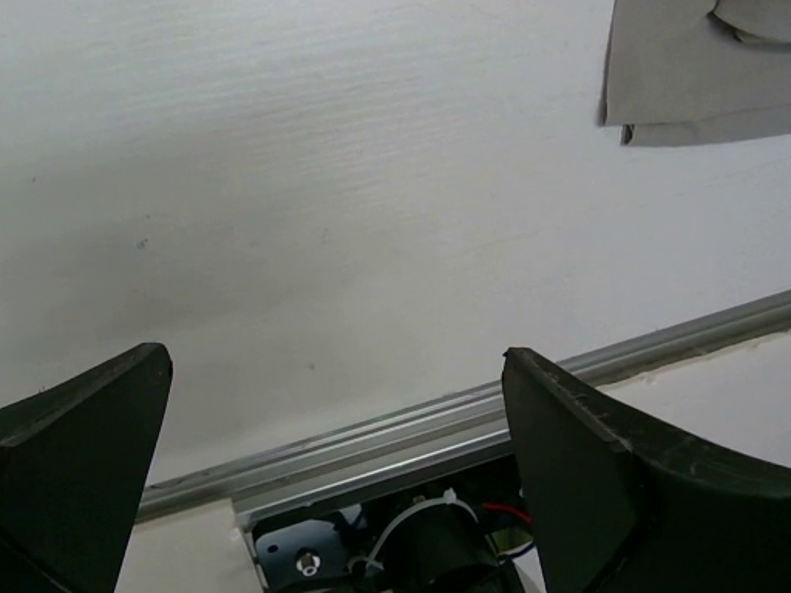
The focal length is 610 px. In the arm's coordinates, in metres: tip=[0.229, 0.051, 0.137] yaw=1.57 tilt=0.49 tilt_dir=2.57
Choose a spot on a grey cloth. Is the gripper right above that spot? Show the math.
Grey cloth: pixel (734, 34)
Spot straight below the gripper: (259, 194)
Gap right in the image ≈ 0.225 m
Gap up in the image ≈ 0.061 m
Image right, in the arm's axes = (cos(yaw), sin(yaw)) = (cos(1.57), sin(1.57)) = (0.001, 1.000)
Image up, in the arm's axes = (-sin(yaw), cos(yaw)) = (-1.000, 0.001)
Move = gap right × image right + gap up × image up = 0.225 × (0.001, 1.000) + 0.061 × (-1.000, 0.001) = (-0.061, 0.225) m
New position = tip + move = (0.229, 0.051) + (-0.061, 0.225) = (0.168, 0.276) m
Distance to move = √((-0.061)² + 0.225²) = 0.233 m
Lined up (within 0.02 m)? 0.233 ≥ 0.02, so no
